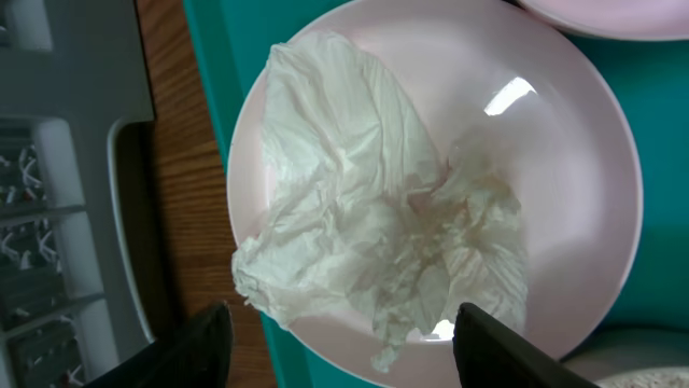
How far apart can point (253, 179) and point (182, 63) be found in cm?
10.0

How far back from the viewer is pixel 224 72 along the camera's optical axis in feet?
0.672

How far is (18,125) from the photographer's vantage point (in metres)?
0.176

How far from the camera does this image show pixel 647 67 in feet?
0.448

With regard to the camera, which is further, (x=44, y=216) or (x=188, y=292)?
(x=188, y=292)

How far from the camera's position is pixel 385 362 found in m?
0.179

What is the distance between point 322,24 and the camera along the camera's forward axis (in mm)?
158

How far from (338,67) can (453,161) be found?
2.72 inches

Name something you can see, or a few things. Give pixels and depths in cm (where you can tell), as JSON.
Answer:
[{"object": "round pale pink plate", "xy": [560, 140], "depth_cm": 14.2}, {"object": "crumpled white tissue", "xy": [366, 243]}]

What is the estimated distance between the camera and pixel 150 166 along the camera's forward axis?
250 millimetres

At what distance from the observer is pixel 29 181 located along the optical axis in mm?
179

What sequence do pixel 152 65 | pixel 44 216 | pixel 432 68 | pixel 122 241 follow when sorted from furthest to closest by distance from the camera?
pixel 152 65 → pixel 122 241 → pixel 44 216 → pixel 432 68

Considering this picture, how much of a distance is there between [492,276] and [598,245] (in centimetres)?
4.2

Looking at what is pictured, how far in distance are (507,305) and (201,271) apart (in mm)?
197

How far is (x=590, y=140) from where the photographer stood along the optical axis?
0.438 feet

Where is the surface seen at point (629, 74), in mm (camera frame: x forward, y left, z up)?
(139, -116, 47)

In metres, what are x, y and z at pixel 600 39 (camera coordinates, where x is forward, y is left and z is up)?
(0.141, -0.105, 0.062)

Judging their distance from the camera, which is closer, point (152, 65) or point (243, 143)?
point (243, 143)
